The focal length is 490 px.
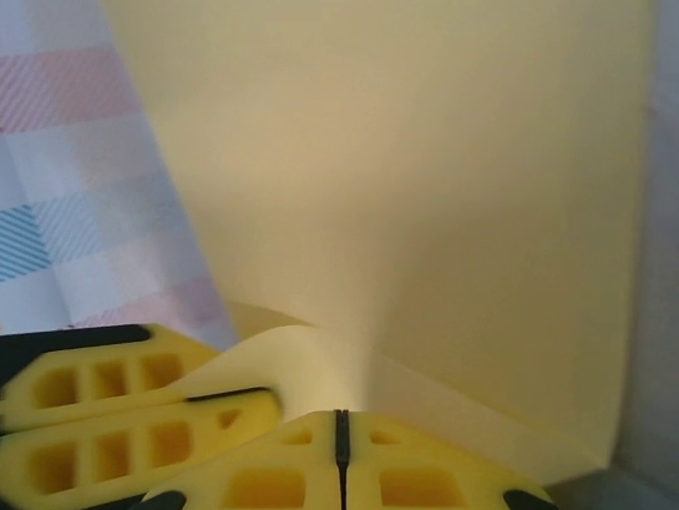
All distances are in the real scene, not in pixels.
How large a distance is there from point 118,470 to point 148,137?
9.5 centimetres

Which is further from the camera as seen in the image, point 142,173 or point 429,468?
point 142,173

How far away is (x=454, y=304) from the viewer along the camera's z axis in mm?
67

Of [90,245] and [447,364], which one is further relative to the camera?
[90,245]

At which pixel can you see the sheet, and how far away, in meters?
[416,165], 0.064 meters

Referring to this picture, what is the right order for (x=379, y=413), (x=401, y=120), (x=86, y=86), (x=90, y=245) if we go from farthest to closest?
1. (x=90, y=245)
2. (x=86, y=86)
3. (x=379, y=413)
4. (x=401, y=120)

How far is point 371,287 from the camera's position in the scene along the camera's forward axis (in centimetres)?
8.0

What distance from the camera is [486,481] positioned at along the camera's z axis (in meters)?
0.07

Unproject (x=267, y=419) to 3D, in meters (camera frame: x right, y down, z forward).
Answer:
(-0.018, 0.042, 0.124)

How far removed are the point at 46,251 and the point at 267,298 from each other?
1.879 feet

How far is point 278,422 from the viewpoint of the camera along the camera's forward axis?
0.412 feet

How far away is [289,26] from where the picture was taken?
0.08 meters

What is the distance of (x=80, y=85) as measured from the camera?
19.6cm

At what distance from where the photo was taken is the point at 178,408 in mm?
117

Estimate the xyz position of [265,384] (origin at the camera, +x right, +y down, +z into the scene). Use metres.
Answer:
(-0.019, 0.033, 0.125)

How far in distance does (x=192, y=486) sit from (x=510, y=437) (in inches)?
1.72

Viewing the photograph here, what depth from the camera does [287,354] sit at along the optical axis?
0.375 ft

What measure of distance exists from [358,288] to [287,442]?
2.7cm
